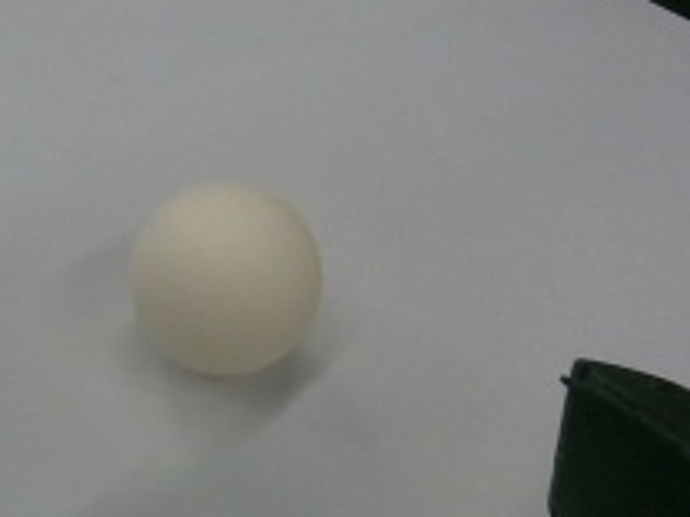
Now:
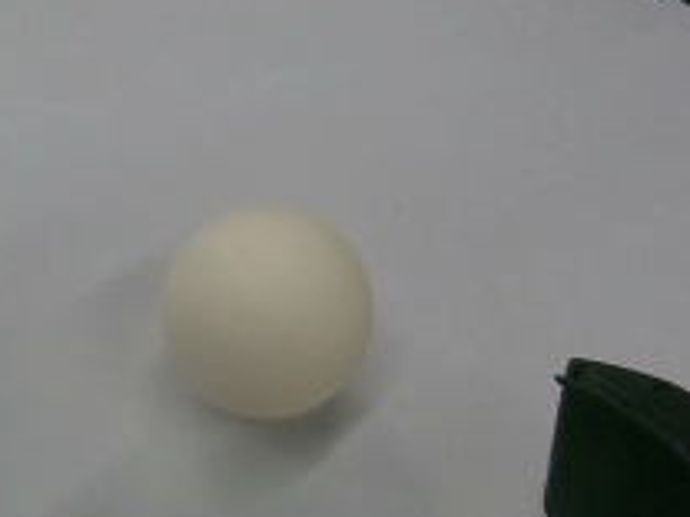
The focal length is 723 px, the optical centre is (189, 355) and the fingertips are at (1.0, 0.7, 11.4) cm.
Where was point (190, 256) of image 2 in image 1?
[156, 231]
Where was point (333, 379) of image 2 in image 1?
[287, 338]
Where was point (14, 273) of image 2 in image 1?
out of view
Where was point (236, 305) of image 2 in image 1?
[197, 273]
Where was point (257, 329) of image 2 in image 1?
[216, 294]
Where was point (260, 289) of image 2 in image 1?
[218, 258]
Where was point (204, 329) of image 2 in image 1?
[169, 297]
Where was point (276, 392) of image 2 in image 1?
[235, 354]
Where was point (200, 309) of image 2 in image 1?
[165, 279]
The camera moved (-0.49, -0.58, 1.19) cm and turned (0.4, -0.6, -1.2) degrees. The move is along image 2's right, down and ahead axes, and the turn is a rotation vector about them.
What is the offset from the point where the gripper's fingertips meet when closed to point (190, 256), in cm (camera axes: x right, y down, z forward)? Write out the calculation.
In image 1: (156, 231)
Lens distortion: small
Corrected for the turn = (156, 231) rotated by (-0.4, 0.6, 1.2) degrees = (166, 236)
Disparity in x = 166 - 190 = -24 px
Pixels from centre = 166 - 189 = -23 px
Depth = (focal length · move right - pixels from centre · move ahead) / disparity = (723 · (-0.49) - (-23) · 1.19) / (-24) = (-354.27 - (-27.37)) / (-24) = -326.9 / (-24) = 13.6 cm
Right of the camera = (x - centre x) · depth / focal length = (190 - 189) · 13.6 / 723 = 0.0 cm
Down from the camera = (y - centre y) · depth / focal length = (256 - 355) · 13.6 / 723 = -1.9 cm
From the fingertips = (right, down, depth) - fingertips = (0.0, -1.9, 13.6) - (1.0, 0.7, 11.4) = (-1.0, -2.6, 2.2) cm
Between the fingers? no
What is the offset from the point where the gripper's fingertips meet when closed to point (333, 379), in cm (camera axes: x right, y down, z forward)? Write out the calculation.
In image 1: (287, 338)
Lens distortion: small
Corrected for the turn = (287, 338) rotated by (-0.4, 0.6, 1.2) degrees = (295, 345)
Disparity in x = 295 - 333 = -38 px
Pixels from centre = 295 - 189 = 106 px
Depth = (focal length · move right - pixels from centre · move ahead) / disparity = (723 · (-0.49) - 106 · 1.19) / (-38) = (-354.27 - 126.14) / (-38) = -480.41 / (-38) = 12.6 cm
Right of the camera = (x - centre x) · depth / focal length = (333 - 189) · 12.6 / 723 = 2.5 cm
Down from the camera = (y - centre y) · depth / focal length = (379 - 355) · 12.6 / 723 = 0.4 cm
From the fingertips = (right, down, depth) - fingertips = (2.5, 0.4, 12.6) - (1.0, 0.7, 11.4) = (1.5, -0.3, 1.2) cm
Between the fingers? maybe
